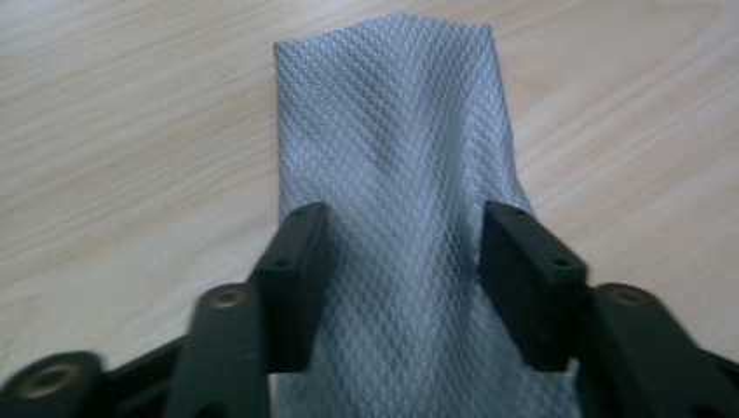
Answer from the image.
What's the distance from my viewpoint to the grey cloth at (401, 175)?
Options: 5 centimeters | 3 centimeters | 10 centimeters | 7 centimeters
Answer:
10 centimeters
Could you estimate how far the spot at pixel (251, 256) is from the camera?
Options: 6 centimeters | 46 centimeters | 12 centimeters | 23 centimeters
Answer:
12 centimeters
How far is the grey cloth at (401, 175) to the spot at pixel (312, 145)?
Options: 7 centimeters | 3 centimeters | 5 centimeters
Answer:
3 centimeters
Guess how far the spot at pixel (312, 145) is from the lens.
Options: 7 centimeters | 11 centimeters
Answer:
11 centimeters
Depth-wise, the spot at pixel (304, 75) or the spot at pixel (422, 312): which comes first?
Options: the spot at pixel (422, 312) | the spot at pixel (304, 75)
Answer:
the spot at pixel (422, 312)
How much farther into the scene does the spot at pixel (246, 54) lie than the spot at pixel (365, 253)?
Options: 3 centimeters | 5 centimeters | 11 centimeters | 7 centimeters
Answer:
5 centimeters
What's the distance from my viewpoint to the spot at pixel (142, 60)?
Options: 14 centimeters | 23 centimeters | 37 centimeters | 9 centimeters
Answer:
14 centimeters
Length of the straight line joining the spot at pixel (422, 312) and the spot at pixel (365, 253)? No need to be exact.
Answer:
2 centimeters
